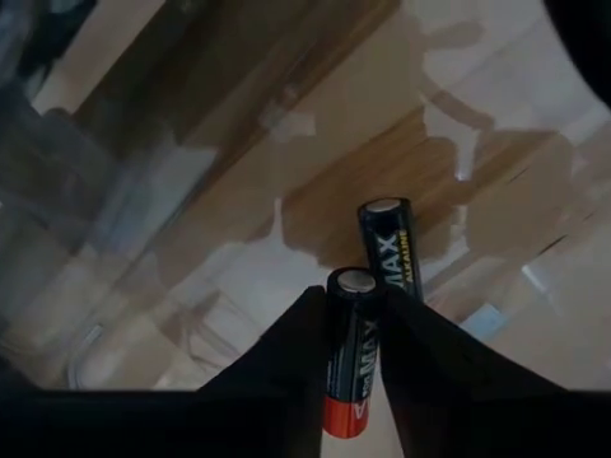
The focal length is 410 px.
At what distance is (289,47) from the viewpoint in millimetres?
105

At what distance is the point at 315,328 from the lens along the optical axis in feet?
0.26

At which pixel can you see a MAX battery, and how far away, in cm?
(351,333), 9.3 cm

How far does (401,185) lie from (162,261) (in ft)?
0.25

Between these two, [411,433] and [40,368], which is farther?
[40,368]

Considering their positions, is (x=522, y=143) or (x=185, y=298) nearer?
(x=522, y=143)

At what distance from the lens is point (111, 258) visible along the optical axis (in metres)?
0.13

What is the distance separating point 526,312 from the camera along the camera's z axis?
121 mm

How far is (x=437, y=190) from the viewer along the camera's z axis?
4.43 inches

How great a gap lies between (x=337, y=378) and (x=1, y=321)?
128 mm

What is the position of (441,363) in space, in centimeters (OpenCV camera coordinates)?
(2.1, 2.1, 6.5)

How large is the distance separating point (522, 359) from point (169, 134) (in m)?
0.13

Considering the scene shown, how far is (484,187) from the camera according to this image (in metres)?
0.11

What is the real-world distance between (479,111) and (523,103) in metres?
0.01

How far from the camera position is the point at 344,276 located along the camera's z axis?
0.10 metres

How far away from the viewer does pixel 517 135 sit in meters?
0.10

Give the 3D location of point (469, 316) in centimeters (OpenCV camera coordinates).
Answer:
(5.0, 2.7, 12.4)

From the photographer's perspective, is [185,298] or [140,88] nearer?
[140,88]
